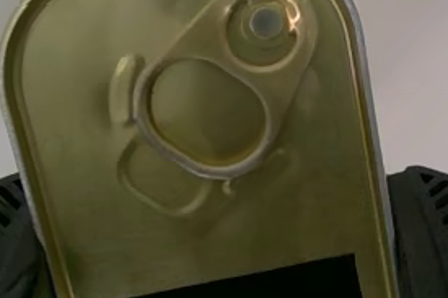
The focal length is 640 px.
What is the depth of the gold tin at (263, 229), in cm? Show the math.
Real size ≈ 5.5 cm
Endpoints: (51, 272), (386, 205)
Size in the image = √((386 - 51)² + (272 - 205)²) = 342 px
Distance from the camera = focal length · real size / size in the image = 640 · 5.5 / 342 = 10.3 cm
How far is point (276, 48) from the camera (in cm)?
9.9
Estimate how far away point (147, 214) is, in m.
0.101
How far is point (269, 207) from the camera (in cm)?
10.2
